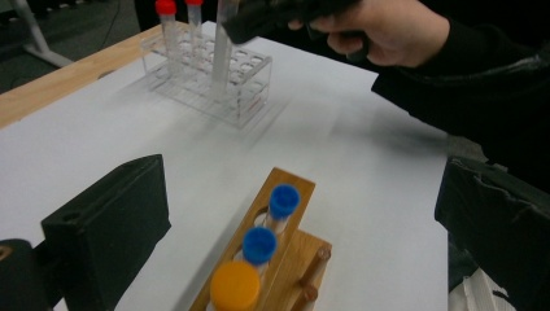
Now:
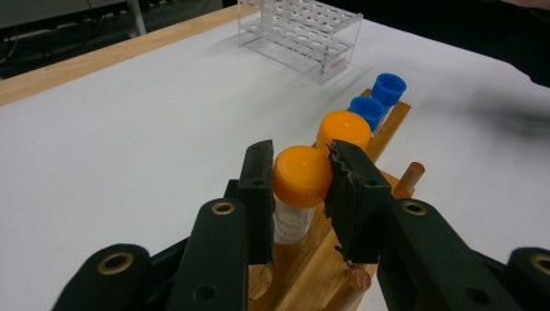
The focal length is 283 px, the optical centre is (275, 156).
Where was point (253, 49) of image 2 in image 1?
[165, 94]
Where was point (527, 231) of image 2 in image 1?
[428, 263]
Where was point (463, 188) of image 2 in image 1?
[376, 229]
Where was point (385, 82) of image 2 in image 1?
[280, 198]
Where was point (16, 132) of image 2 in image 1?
out of view
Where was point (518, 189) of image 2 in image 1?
[420, 220]
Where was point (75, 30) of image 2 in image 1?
out of view
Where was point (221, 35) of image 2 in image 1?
[128, 77]
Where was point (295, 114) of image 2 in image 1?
[214, 171]
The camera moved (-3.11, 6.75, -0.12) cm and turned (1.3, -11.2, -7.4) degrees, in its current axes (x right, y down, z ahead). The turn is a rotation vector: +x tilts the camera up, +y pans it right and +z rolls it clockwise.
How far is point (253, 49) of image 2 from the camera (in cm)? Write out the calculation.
In image 1: (165, 94)
Lens distortion: small
With the camera's turn undone = (165, 94) rotated by (-1.3, 11.2, 7.4) degrees = (233, 94)
Parallax in y = 94 - 49 = 45 px
Pixels from centre = 94 - 156 = -62 px
Depth = (focal length * move down - pixels from centre * move ahead) / parallax = (283 * 6.75 - (-62) * (-0.12)) / 45 = (1910.25 - 7.44) / 45 = 1902.81 / 45 = 42.3 cm
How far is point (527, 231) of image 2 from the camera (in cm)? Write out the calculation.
In image 1: (428, 263)
Lens distortion: small
With the camera's turn undone = (428, 263) rotated by (-1.3, 11.2, 7.4) degrees = (492, 311)
Parallax in y = 311 - 231 = 80 px
Pixels from centre = 311 - 156 = 155 px
Depth = (focal length * move down - pixels from centre * move ahead) / parallax = (283 * 6.75 - 155 * (-0.12)) / 80 = (1910.25 - (-18.6)) / 80 = 1928.85 / 80 = 24.1 cm
